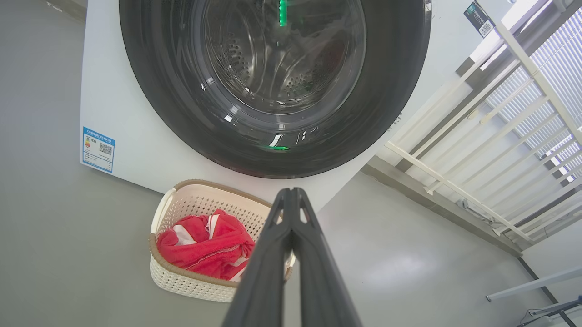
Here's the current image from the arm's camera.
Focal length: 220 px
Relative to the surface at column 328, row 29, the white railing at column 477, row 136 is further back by 113 cm.
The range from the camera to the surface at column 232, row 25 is 40 cm.
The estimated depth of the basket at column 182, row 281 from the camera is 35 cm.
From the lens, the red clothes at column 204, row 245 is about 39 cm away.
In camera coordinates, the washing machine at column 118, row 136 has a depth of 46 cm.
